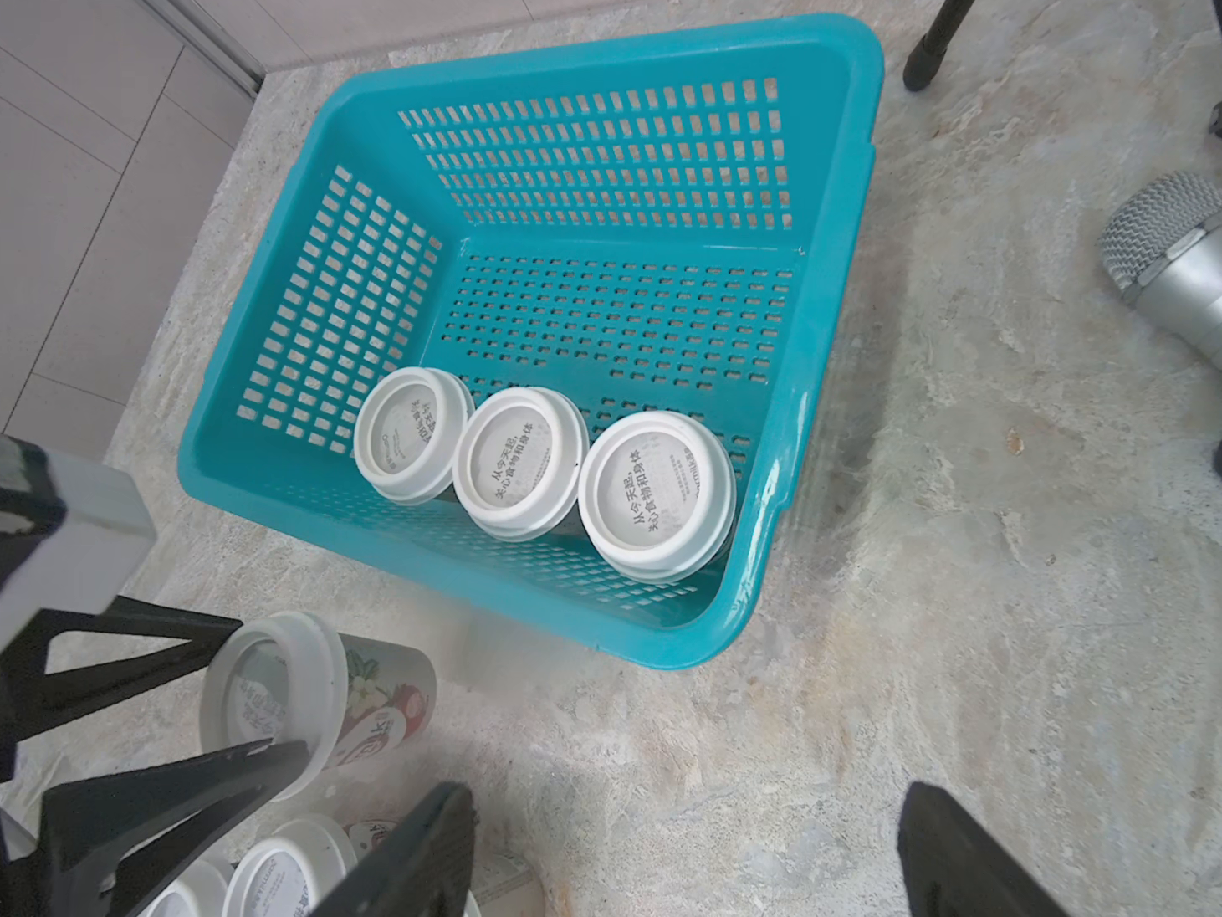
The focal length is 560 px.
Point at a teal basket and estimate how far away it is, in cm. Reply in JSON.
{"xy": [573, 218], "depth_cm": 38.3}
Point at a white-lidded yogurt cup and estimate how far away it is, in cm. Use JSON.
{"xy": [523, 442], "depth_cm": 29.0}
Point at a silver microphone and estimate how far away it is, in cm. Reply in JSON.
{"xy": [1192, 260], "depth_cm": 22.9}
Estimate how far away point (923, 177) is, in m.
0.325
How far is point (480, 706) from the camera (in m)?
0.342
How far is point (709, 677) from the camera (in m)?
0.298
